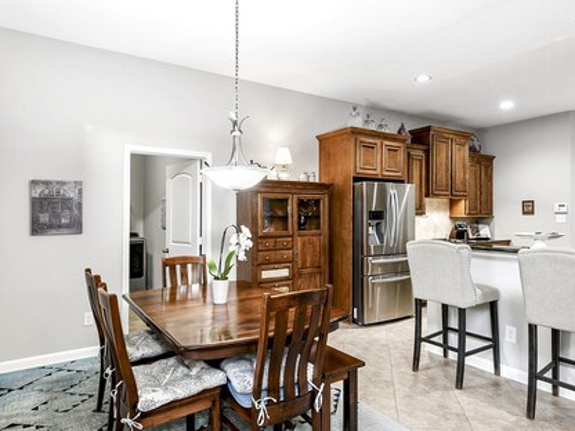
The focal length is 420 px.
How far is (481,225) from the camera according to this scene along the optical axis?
7089 mm

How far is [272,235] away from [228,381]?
247 centimetres

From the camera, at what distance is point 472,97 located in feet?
17.6

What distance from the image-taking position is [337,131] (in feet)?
16.3

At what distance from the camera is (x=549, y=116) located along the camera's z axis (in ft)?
20.4

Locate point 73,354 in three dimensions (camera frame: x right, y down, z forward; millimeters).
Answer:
(-1879, 1220, 3785)

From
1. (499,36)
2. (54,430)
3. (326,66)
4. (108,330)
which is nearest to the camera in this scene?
(108,330)

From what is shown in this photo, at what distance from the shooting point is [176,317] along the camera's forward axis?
2421 mm

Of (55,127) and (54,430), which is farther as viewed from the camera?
(55,127)

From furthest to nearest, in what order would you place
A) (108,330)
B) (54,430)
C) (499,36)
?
(499,36)
(54,430)
(108,330)

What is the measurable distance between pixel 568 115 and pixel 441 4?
13.8ft

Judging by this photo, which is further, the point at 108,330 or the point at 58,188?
the point at 58,188

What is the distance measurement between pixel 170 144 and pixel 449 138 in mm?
4114

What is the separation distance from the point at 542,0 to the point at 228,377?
328 cm

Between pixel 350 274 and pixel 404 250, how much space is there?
2.54 feet

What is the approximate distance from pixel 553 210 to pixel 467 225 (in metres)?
1.27

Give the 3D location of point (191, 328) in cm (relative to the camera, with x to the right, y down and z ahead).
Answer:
(-49, 58, 219)

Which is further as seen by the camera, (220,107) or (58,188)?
(220,107)

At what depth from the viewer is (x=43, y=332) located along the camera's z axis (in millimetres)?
3665

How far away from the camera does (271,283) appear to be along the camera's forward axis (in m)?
4.54

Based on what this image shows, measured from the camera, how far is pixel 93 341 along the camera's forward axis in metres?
3.91

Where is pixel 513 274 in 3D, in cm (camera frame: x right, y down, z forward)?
(179, 46, 328)

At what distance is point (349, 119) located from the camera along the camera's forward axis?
18.5ft
